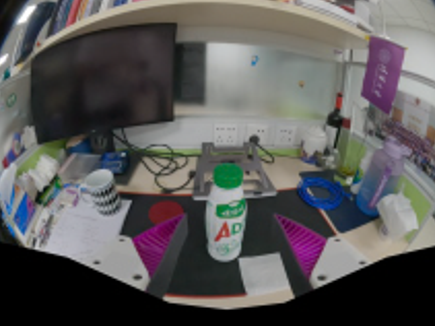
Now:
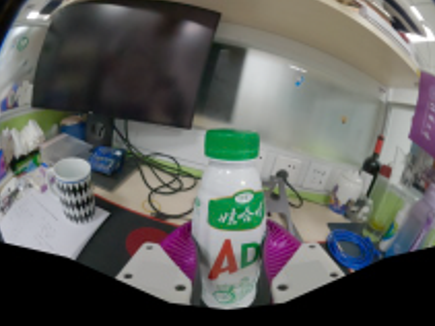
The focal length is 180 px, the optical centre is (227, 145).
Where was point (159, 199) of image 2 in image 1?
[163, 179]
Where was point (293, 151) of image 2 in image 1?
[260, 118]
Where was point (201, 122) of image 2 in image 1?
[180, 111]
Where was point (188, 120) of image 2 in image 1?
[170, 114]
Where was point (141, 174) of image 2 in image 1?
[144, 164]
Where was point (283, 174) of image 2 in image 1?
[254, 139]
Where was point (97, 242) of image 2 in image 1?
[130, 223]
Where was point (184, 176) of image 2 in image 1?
[177, 157]
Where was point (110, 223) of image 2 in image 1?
[134, 207]
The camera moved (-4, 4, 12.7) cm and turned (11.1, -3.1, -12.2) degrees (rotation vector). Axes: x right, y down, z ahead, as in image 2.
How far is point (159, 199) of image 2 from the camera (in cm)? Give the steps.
In image 1: (163, 179)
Lens distortion: too large to triangulate
Estimated depth: about 39.9 cm
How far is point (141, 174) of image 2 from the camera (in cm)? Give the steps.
In image 1: (144, 164)
Lens distortion: too large to triangulate
Estimated depth: about 45.8 cm
